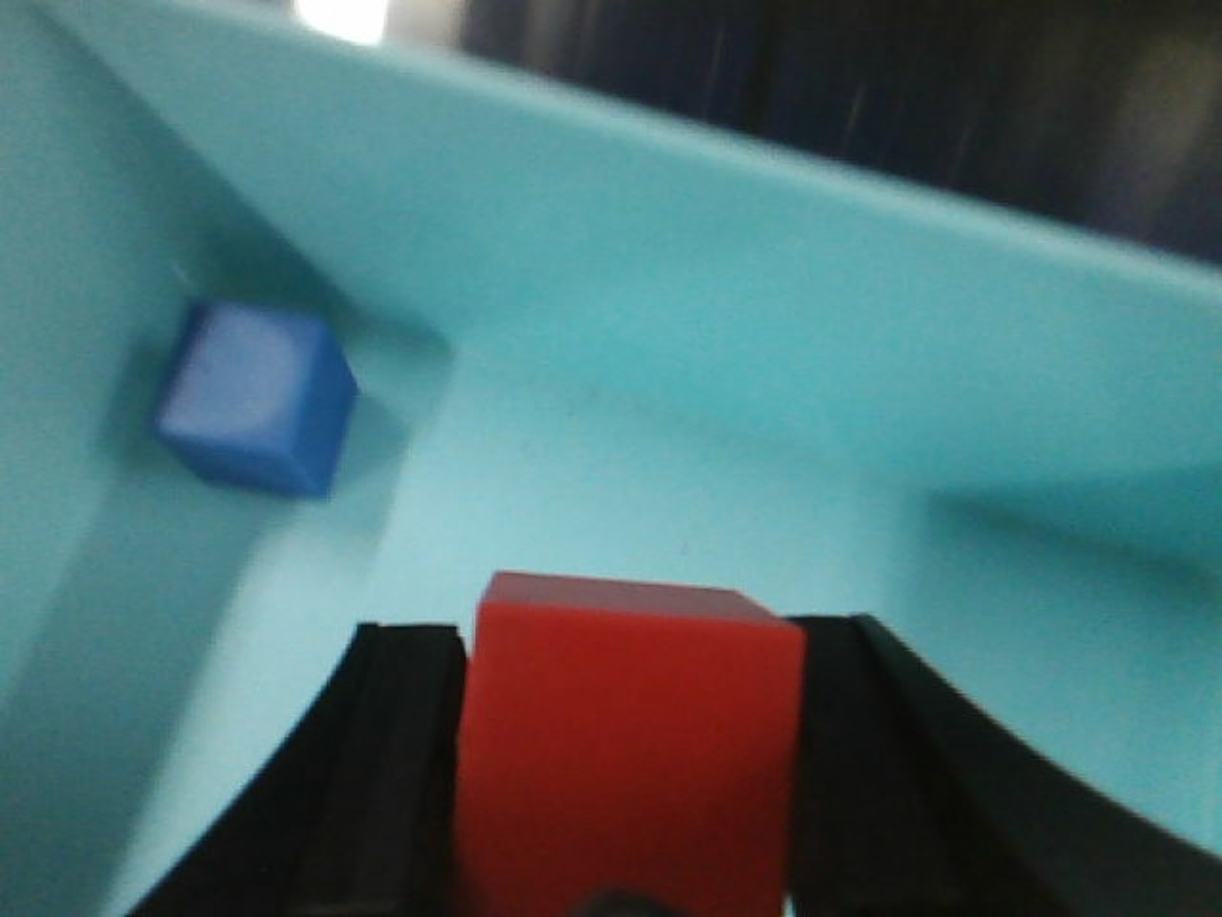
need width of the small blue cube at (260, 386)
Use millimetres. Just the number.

45

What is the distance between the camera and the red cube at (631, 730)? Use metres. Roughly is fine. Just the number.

0.09

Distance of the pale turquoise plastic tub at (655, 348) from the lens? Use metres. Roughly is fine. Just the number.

0.24

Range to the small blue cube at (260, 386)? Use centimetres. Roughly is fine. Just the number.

22

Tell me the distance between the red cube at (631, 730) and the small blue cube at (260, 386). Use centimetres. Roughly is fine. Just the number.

16

